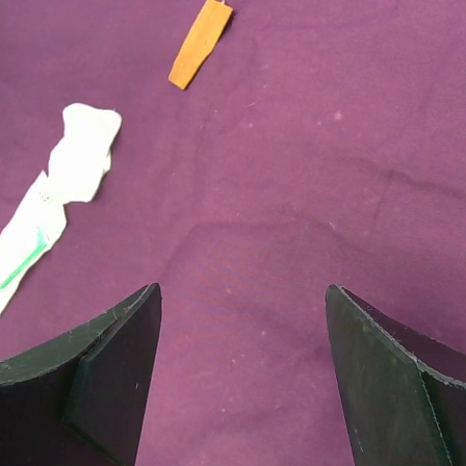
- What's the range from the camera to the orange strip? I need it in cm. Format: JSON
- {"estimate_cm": 25.7}
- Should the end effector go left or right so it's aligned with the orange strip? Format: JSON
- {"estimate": "left"}
